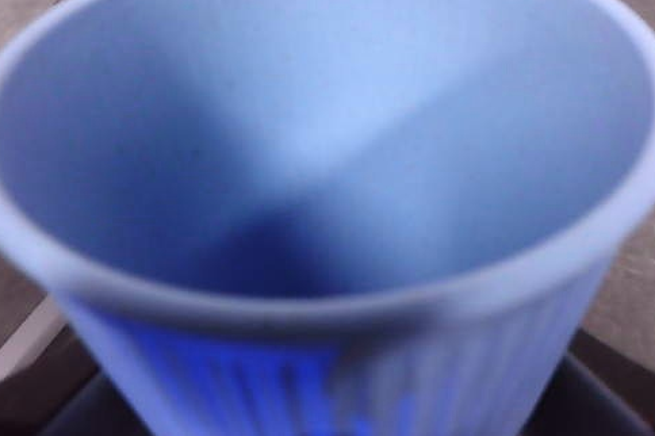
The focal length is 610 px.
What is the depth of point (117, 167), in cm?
9.9
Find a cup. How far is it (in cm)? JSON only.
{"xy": [329, 198], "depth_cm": 13.1}
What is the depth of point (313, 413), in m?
0.06
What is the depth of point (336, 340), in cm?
5.3
